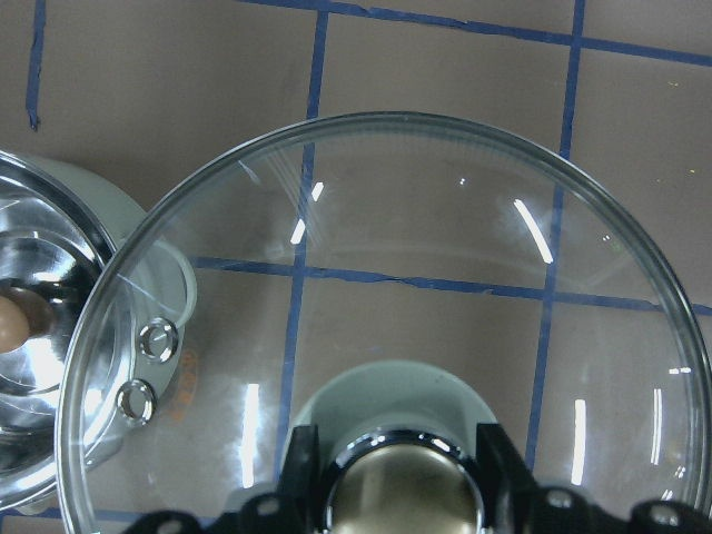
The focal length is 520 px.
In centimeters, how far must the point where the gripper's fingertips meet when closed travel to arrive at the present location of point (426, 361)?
32.3

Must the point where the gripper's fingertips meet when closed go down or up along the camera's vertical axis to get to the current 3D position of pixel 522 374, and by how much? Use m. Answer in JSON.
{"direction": "down", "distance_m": 0.043}

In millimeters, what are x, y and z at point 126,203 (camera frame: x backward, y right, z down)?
(-391, -175, -48)

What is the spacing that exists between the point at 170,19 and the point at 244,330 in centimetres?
27.9

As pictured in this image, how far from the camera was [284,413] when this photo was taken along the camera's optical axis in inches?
16.97

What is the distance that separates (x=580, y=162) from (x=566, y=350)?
176mm

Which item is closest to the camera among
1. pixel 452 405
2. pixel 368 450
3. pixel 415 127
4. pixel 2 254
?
pixel 368 450

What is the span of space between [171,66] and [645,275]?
1.353 ft

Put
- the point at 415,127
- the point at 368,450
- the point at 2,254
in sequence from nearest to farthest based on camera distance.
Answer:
the point at 368,450 < the point at 415,127 < the point at 2,254

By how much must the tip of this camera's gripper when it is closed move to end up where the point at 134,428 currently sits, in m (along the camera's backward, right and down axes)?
(-0.052, -0.104, 0.009)

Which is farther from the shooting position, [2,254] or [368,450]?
[2,254]

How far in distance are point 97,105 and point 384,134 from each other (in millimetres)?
352

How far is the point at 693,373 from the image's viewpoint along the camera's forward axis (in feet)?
0.666

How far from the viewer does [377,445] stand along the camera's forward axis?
0.135m

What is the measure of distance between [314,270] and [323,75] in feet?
0.574

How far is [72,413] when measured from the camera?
0.191m

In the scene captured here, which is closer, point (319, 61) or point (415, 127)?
point (415, 127)

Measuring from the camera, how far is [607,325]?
1.460ft

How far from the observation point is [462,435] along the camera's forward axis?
0.153 metres

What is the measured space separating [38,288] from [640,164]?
53.8 centimetres

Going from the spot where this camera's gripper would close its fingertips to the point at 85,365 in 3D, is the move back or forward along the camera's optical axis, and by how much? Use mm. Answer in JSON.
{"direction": "forward", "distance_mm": 31}

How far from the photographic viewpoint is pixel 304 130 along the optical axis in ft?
0.651

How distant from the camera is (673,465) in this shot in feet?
0.681

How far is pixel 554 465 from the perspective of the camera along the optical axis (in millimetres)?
487

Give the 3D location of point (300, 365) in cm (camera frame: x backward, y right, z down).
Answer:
(-45.6, -5.1, 8.7)

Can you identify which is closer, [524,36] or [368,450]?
[368,450]

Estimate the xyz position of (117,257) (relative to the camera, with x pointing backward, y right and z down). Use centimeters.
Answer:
(-18.9, -8.8, -0.3)
